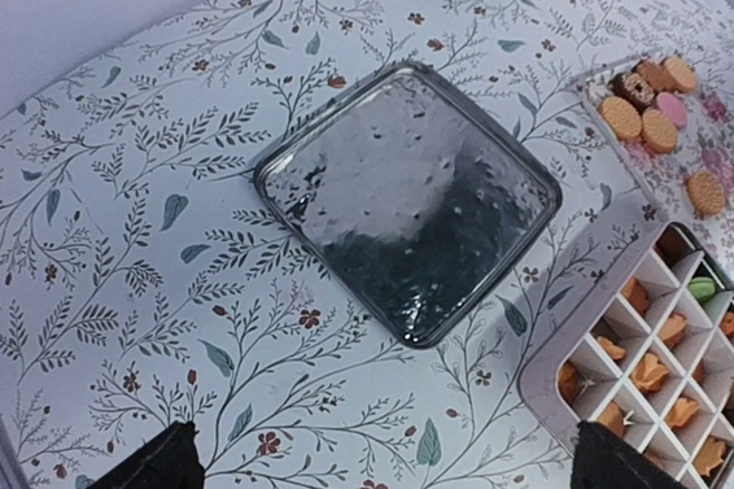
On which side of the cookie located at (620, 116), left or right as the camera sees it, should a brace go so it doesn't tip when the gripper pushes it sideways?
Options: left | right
right

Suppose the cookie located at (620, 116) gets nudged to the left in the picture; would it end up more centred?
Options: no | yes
yes

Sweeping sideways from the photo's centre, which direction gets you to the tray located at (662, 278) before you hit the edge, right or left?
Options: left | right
right

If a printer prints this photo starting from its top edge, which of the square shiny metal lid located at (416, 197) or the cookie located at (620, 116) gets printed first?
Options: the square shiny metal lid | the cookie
the cookie

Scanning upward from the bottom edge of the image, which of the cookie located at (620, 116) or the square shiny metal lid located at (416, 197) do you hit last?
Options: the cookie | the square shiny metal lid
the cookie

